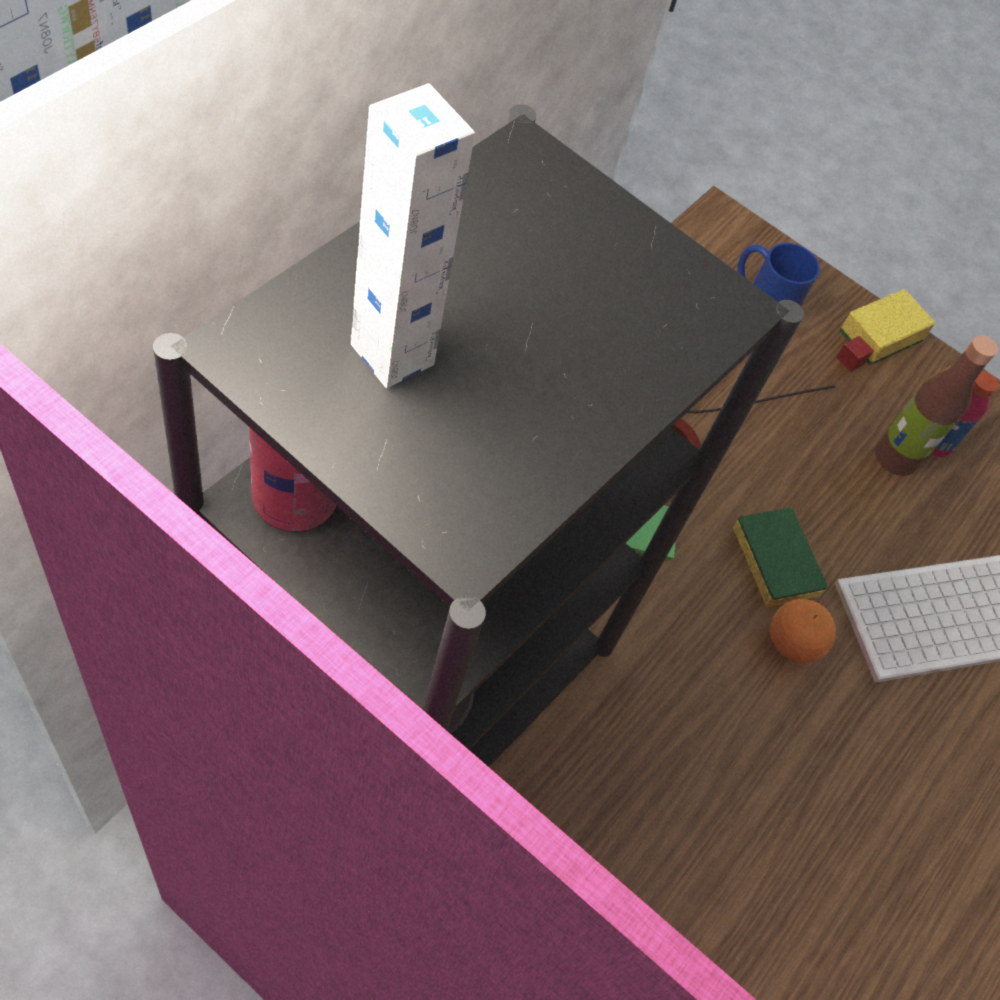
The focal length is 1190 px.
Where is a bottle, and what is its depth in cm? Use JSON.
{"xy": [933, 410], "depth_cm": 143.0}
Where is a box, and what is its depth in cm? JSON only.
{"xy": [408, 230], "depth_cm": 64.2}
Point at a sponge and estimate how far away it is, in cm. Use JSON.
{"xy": [779, 556], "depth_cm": 141.5}
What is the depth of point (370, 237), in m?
0.680
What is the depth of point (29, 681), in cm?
140.6
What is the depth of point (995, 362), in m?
2.789
